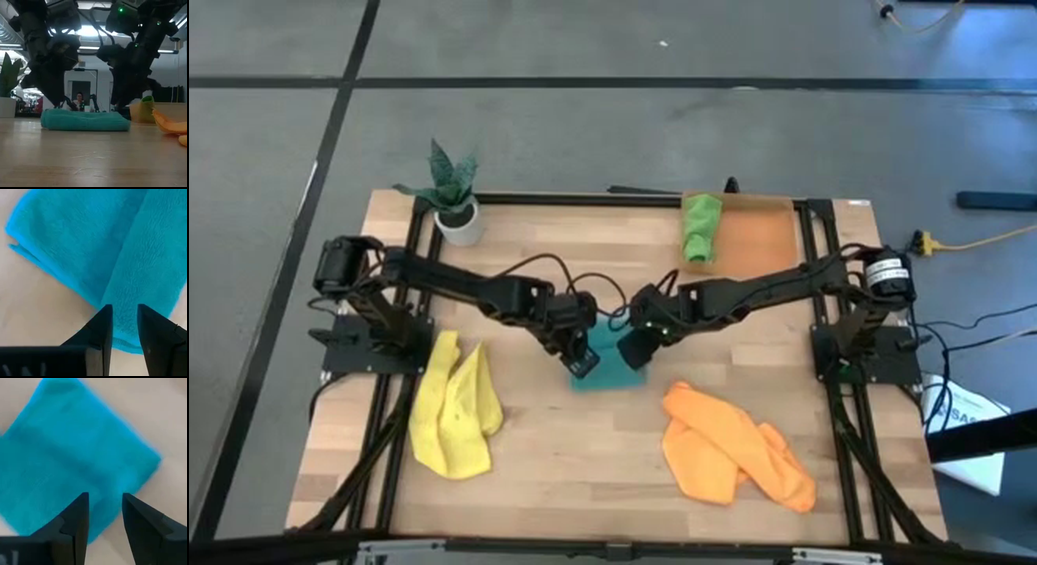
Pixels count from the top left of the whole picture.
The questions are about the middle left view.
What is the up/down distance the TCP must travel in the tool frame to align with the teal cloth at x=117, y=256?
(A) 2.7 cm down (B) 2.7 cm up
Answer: (B)
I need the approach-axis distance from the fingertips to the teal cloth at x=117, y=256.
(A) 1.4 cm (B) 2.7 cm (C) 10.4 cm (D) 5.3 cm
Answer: (D)
